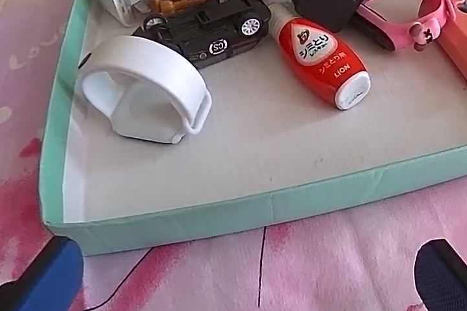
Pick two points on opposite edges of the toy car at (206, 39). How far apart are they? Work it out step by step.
True size ≈ 3.5 cm
Edge pixels: (195, 4), (215, 63)
Size in the image = √((215 - 195)² + (63 - 4)²) = 62 px
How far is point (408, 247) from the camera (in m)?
0.15
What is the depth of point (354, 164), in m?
0.17
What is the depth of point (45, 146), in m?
0.16
